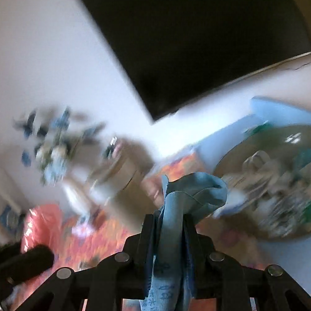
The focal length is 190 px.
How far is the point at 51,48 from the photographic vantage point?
1.651 ft

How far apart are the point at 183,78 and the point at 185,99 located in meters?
0.058

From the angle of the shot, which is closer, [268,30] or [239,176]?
[239,176]

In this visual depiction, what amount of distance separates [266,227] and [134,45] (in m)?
0.498

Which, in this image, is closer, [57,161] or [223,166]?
[223,166]

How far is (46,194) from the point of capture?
71.4 cm

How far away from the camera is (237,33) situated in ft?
1.421

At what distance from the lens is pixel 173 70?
0.479 m

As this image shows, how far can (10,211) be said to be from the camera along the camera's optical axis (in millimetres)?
678

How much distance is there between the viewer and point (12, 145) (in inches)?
24.44

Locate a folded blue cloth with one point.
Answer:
[192,196]

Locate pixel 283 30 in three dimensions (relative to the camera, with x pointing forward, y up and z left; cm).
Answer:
(41.8, 42.2, -40.4)

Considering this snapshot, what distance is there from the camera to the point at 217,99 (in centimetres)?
60.9

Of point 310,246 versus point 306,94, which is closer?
point 310,246

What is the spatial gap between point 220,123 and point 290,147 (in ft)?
1.103

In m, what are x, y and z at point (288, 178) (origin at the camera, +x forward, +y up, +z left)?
(0.257, -0.034, -0.218)

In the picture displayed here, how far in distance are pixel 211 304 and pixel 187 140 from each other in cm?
53.6

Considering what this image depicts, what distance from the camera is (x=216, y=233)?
0.977 ft

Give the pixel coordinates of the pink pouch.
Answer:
[40,224]
